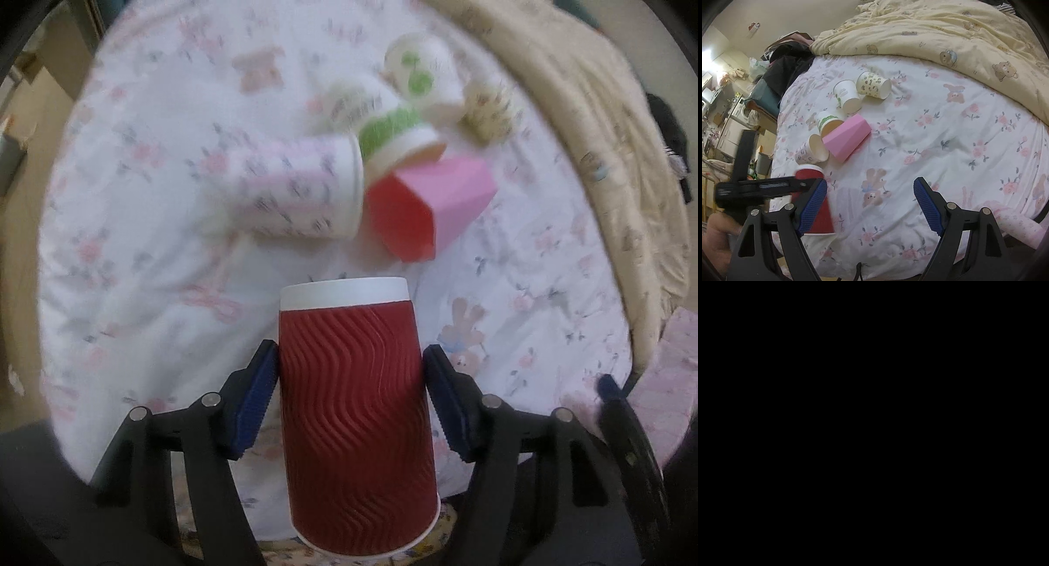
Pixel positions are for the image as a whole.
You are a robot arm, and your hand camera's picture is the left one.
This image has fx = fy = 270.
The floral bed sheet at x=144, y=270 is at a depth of 5.9 inches.
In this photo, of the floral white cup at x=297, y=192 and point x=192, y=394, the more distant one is point x=192, y=394.
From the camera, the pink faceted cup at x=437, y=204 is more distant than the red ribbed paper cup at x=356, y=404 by 2.3 inches.
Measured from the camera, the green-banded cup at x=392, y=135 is 5.8 inches away.
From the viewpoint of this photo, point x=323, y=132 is 7.7 inches away.
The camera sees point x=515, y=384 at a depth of 8.9 inches.
